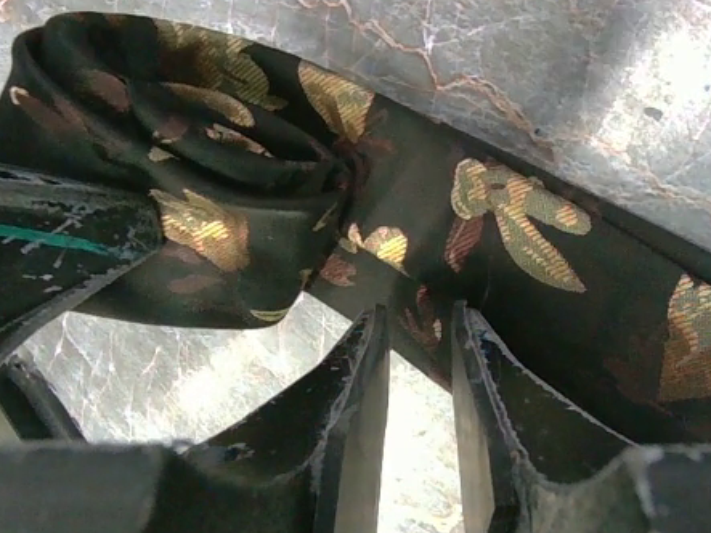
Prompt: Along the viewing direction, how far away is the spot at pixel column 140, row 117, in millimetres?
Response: 124 millimetres

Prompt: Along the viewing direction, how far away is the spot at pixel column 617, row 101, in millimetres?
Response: 125 millimetres

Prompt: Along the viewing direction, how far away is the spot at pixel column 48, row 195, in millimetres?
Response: 119 millimetres

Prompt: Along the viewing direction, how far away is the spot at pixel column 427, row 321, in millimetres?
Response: 152 millimetres

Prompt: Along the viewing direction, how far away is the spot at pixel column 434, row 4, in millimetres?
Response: 145 millimetres

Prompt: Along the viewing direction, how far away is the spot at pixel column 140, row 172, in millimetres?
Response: 126 millimetres

